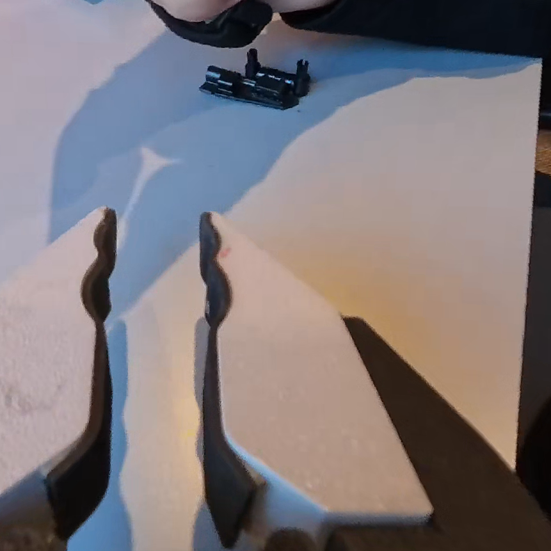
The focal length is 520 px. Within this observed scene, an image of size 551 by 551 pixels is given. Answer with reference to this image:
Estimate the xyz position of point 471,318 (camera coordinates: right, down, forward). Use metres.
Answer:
(0.063, 0.015, 0.199)

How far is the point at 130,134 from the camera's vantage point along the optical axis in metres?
0.229

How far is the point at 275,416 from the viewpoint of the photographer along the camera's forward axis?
7.8 cm

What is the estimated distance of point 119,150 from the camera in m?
0.223

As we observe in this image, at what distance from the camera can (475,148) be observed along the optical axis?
24.1 cm

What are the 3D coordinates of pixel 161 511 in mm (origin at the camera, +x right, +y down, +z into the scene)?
(-36, 71, 152)

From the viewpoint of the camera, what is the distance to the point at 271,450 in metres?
0.073

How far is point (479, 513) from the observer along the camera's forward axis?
0.071m

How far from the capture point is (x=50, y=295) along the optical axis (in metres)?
0.092

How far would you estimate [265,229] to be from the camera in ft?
0.687

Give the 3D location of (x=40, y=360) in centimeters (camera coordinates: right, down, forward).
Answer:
(-3.9, 1.4, 7.8)

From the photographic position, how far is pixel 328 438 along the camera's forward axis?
76mm
